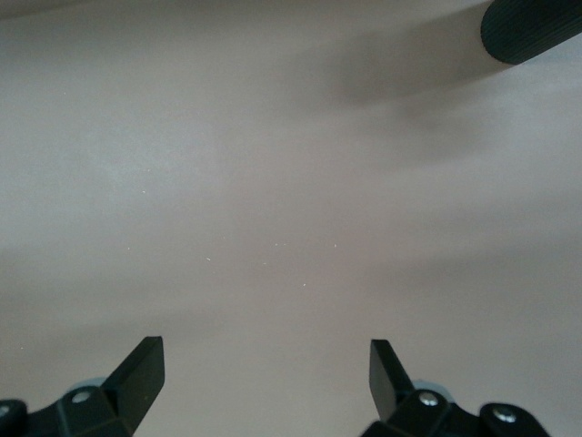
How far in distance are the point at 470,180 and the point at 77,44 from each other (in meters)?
0.61

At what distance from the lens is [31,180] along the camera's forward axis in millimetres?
552

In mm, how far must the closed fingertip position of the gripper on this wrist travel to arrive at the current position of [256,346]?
436

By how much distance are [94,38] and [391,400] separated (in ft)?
2.00

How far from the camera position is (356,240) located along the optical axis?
537 mm

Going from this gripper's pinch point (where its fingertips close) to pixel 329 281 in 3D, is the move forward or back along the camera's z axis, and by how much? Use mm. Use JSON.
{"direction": "forward", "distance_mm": 385}

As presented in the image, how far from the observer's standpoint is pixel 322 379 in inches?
22.61

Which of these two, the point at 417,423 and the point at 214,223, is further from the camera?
the point at 214,223

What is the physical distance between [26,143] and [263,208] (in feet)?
1.26

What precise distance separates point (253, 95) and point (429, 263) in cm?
36.5

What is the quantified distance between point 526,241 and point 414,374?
269 mm

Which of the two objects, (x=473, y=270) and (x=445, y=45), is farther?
(x=473, y=270)

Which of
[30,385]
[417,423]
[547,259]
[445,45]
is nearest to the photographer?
[417,423]

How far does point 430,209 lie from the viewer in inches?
20.60

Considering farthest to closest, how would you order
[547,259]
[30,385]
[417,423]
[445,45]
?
[30,385], [547,259], [445,45], [417,423]

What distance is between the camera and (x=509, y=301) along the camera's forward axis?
1.760ft

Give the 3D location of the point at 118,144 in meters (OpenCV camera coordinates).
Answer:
(-0.267, -0.116, 0.536)

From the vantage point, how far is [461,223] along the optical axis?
1.718ft

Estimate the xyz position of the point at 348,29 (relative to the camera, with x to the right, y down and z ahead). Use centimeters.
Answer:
(7.8, -26.8, 49.3)

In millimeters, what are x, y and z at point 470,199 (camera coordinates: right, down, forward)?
(262, -30, 518)

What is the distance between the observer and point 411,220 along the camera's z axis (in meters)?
0.53

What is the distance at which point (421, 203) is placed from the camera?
52.3 cm

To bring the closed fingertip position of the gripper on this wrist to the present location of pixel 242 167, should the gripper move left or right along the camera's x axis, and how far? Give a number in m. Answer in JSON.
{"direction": "left", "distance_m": 0.066}

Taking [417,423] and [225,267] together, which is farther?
[225,267]

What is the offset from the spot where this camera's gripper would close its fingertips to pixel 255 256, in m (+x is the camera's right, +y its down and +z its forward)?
(-0.047, -0.003, 0.386)

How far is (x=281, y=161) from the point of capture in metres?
0.53

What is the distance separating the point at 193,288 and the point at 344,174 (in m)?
0.30
